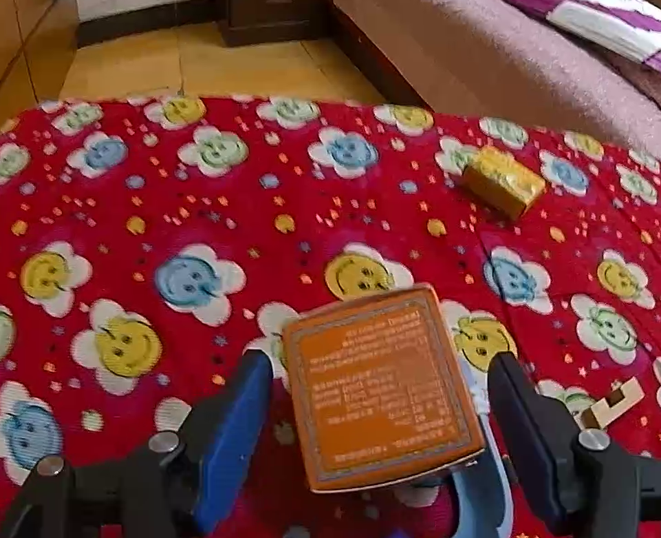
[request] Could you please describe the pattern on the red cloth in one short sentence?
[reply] The red cloth is printed with smiling flowers, along with small stars and dots.
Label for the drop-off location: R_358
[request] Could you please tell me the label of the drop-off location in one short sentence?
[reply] The drop-off location is labelled R_358.
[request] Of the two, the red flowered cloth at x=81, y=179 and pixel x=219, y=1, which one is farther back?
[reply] The more distant is pixel x=219, y=1.
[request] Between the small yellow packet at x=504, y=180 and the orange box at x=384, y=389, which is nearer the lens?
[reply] Should be the orange box.
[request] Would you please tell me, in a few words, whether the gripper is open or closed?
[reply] The gripper is open.
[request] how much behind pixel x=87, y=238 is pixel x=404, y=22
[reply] Pixel x=404, y=22 is farther by 83.9cm.
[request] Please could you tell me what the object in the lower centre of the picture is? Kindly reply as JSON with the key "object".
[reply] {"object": "orange box"}
